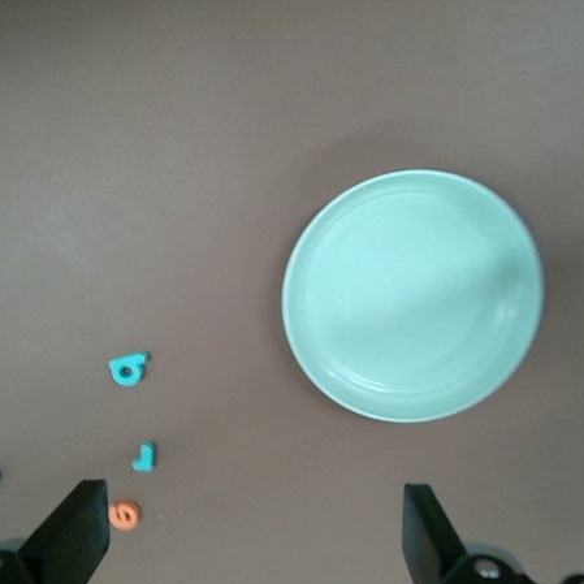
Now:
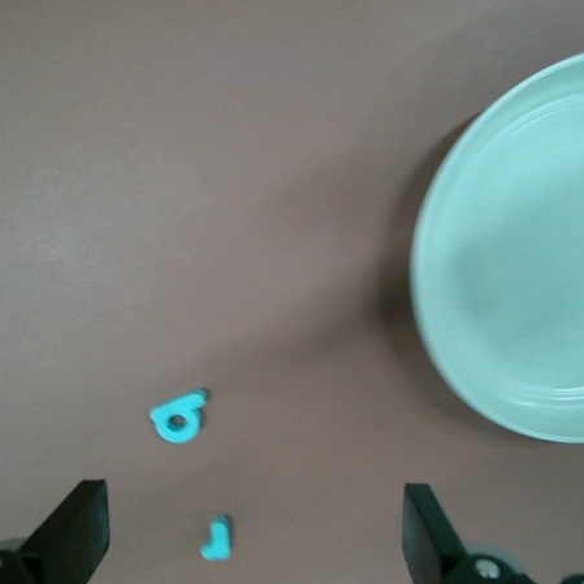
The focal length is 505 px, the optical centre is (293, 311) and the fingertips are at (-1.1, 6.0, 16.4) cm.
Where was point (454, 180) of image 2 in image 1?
[316, 237]
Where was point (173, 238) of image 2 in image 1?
[137, 251]
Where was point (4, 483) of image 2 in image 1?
[7, 399]
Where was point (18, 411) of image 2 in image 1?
[23, 351]
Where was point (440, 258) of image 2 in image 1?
[305, 287]
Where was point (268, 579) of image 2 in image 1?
[177, 491]
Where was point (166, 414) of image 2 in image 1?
[119, 365]
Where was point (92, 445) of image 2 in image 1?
[68, 381]
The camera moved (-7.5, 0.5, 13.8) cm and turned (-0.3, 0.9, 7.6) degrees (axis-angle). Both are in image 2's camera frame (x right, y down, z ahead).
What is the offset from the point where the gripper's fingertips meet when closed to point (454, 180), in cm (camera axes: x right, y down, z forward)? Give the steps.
Same point in image 1: (316, 237)
Lens distortion: small
Corrected for the turn = (316, 237) rotated by (0.3, -0.9, -7.6) degrees = (298, 232)
Disparity in x = 298 − 454 = -156 px
Pixels from centre = 298 − 293 = 5 px
Depth = (focal length × move right − pixels from centre × move ahead) ÷ disparity = (505 × (-7.5) − 5 × 13.8) ÷ (-156) = (-3787.5 − 69) ÷ (-156) = -3856.5 ÷ (-156) = 24.7 cm
Right of the camera = (x − centre x) × depth ÷ focal length = (454 − 293) × 24.7 ÷ 505 = 7.9 cm
Down from the camera = (y − centre y) × depth ÷ focal length = (180 − 311) × 24.7 ÷ 505 = -6.4 cm
Offset = (right, down, depth) − fingertips = (7.9, -6.4, 24.7) − (-1.1, 6.0, 16.4) = (9.0, -12.4, 8.3) cm
Is that point where the fingertips would close? no
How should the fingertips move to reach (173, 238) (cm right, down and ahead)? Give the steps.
Same point in image 1: (137, 251)
Lens distortion: small
Corrected for the turn = (137, 251) rotated by (0.3, -0.9, -7.6) degrees = (121, 270)
Disparity in x = 121 − 173 = -52 px
Pixels from centre = 121 − 293 = -172 px
Depth = (focal length × move right − pixels from centre × move ahead) ÷ disparity = (505 × (-7.5) − (-172) × 13.8) ÷ (-52) = (-3787.5 − (-2373.6)) ÷ (-52) = -1413.9 ÷ (-52) = 27.2 cm
Right of the camera = (x − centre x) × depth ÷ focal length = (173 − 293) × 27.2 ÷ 505 = -6.5 cm
Down from the camera = (y − centre y) × depth ÷ focal length = (238 − 311) × 27.2 ÷ 505 = -3.9 cm
Offset = (right, down, depth) − fingertips = (-6.5, -3.9, 27.2) − (-1.1, 6.0, 16.4) = (-5.4, -9.9, 10.8) cm
Is that point where the fingertips would close? no
